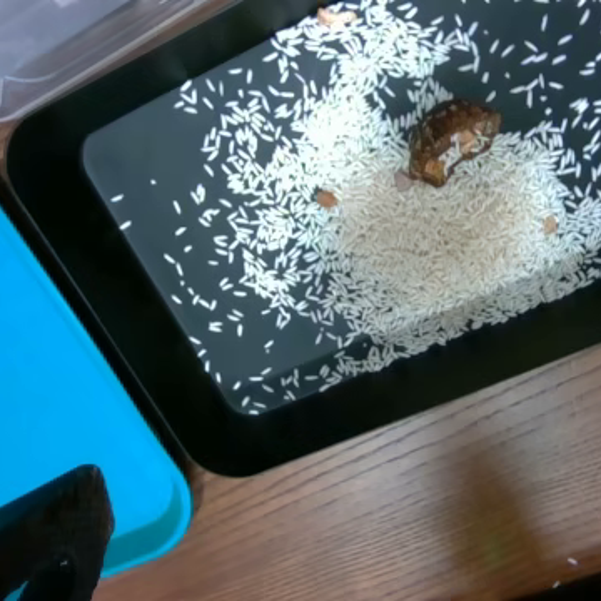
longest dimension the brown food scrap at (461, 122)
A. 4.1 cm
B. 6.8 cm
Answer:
A
